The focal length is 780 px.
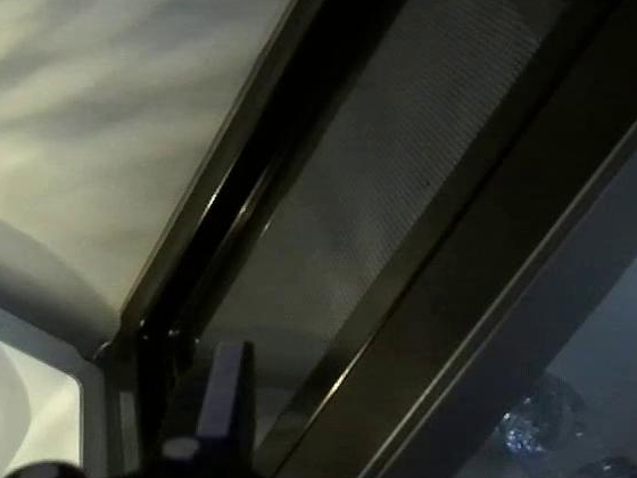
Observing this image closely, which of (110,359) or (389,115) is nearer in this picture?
(389,115)

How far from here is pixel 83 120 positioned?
0.40 metres

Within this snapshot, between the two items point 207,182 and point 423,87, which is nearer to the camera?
point 423,87

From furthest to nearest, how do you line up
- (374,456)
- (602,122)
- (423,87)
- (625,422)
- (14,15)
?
(625,422) > (14,15) > (423,87) > (374,456) > (602,122)

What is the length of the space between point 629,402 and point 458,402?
1.527ft

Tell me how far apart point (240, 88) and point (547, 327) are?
26.2cm

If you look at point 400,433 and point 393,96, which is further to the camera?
point 393,96

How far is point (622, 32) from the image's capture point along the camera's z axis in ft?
0.60

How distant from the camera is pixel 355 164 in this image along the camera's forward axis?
322mm

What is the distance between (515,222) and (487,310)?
23 mm

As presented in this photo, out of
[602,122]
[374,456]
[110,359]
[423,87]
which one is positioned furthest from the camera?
[110,359]

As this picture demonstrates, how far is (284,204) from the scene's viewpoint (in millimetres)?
368

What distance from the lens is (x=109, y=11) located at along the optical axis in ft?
1.24

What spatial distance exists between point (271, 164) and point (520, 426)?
1.010 feet

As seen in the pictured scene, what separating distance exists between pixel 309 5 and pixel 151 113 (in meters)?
0.10

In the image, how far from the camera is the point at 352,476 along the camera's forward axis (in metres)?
0.21

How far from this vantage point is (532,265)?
0.18m

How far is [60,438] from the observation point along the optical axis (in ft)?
1.39

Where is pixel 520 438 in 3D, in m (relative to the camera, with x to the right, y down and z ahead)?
(0.147, 0.145, 0.561)

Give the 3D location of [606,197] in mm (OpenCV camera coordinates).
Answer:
(64, -9, 175)

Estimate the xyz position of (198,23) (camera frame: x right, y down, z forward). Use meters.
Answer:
(-0.060, -0.107, 0.391)

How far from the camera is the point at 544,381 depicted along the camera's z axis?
0.57 metres
